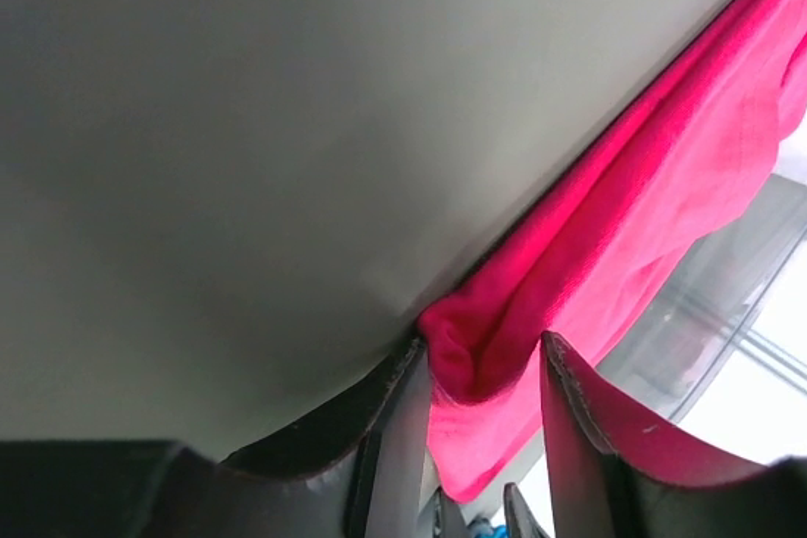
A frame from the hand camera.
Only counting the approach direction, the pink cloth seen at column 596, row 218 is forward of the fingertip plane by 0.03 metres.
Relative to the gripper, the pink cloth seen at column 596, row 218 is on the right.
